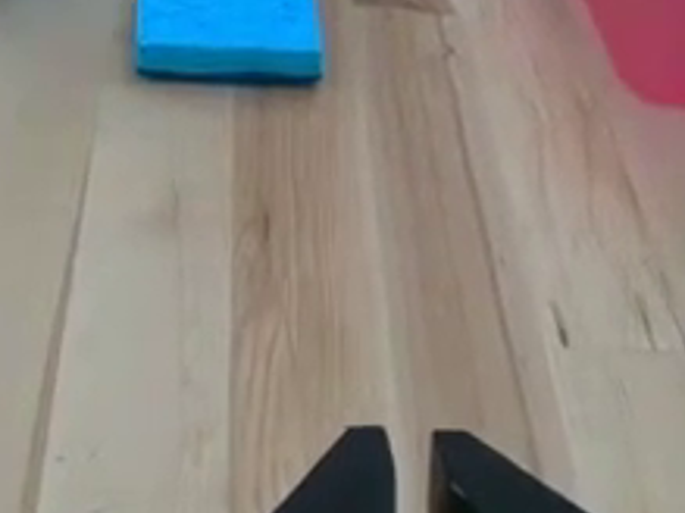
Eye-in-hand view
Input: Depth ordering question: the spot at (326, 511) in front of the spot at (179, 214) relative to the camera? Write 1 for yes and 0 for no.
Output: 1
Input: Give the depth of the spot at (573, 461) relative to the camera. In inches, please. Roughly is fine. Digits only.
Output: 11
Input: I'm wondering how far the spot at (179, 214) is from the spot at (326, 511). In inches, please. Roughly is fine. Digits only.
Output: 9
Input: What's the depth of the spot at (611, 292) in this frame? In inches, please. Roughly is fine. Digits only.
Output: 12
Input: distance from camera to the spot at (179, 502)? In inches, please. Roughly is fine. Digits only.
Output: 9
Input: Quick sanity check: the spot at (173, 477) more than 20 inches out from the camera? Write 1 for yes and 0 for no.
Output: 0
